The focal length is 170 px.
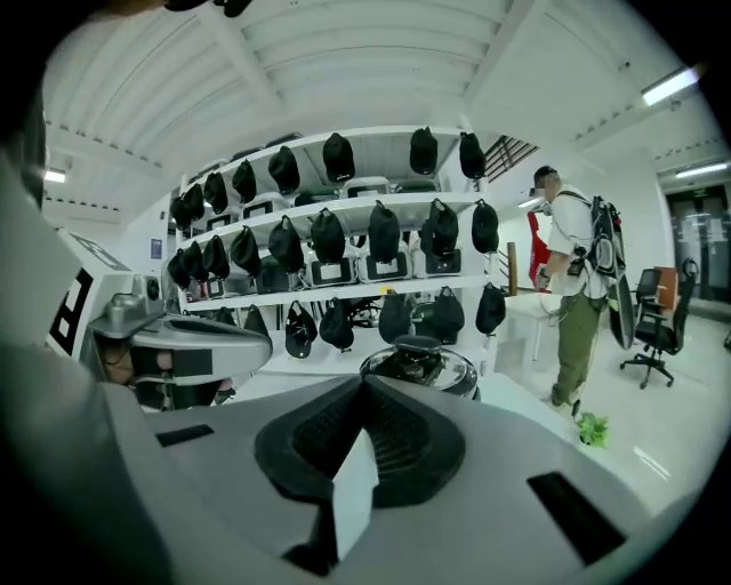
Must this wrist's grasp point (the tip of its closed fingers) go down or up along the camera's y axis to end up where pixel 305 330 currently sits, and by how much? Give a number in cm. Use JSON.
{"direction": "down", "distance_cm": 14.5}

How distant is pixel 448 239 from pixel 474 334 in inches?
27.35

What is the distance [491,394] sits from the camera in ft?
1.465

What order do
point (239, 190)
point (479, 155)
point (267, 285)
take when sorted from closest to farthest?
point (479, 155) → point (239, 190) → point (267, 285)

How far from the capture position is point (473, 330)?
1.022 meters

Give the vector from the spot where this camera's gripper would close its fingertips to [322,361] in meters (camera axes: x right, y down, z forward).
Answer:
(-0.217, 0.346, 0.811)

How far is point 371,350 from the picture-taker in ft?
3.340

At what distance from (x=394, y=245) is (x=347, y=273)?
0.374 m

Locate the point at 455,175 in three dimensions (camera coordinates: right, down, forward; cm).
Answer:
(68.2, -85.0, 103.9)

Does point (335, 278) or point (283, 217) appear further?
point (335, 278)

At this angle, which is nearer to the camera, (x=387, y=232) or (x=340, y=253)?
(x=387, y=232)

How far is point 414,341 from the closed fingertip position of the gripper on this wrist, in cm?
26.2

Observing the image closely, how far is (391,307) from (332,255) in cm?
35.6

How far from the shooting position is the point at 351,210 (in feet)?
2.667

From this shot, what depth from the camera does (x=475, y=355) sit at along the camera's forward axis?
0.825m

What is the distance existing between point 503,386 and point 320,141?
4.560ft

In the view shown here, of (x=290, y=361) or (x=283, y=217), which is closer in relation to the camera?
(x=283, y=217)

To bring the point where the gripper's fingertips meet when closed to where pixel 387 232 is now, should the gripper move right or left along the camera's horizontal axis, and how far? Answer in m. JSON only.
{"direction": "right", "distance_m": 0.110}

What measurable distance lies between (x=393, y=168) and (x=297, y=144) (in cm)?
69.8

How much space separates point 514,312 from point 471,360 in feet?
2.074

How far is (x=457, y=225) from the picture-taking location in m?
0.668

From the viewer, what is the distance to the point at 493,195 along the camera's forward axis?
355.2 cm

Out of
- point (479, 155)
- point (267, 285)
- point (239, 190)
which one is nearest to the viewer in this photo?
point (479, 155)

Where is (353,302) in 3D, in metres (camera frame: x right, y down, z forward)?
(-0.115, 0.147, 2.210)

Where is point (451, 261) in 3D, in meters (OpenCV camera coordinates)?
(0.429, -0.143, 0.768)

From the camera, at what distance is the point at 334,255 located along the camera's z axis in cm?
78.0

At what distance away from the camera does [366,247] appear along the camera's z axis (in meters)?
0.989
